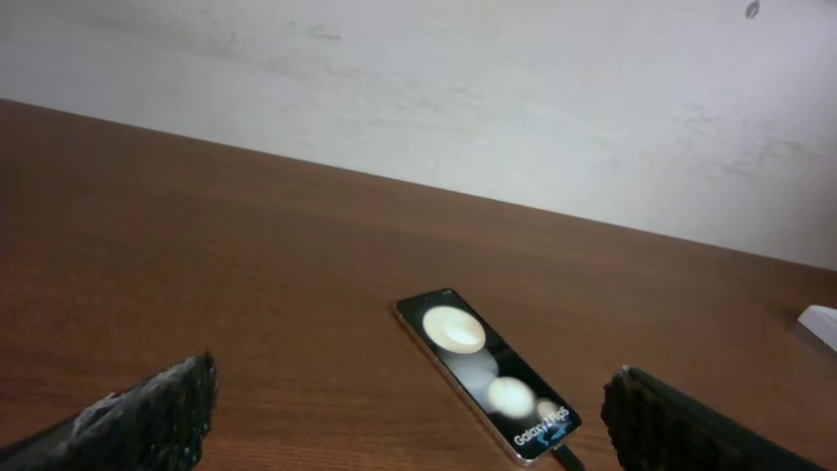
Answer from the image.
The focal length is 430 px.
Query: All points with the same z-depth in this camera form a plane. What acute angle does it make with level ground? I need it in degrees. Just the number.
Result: 61
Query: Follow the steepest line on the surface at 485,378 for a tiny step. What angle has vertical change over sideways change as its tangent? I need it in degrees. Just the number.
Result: 1
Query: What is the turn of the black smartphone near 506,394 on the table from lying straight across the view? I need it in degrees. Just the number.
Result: 53
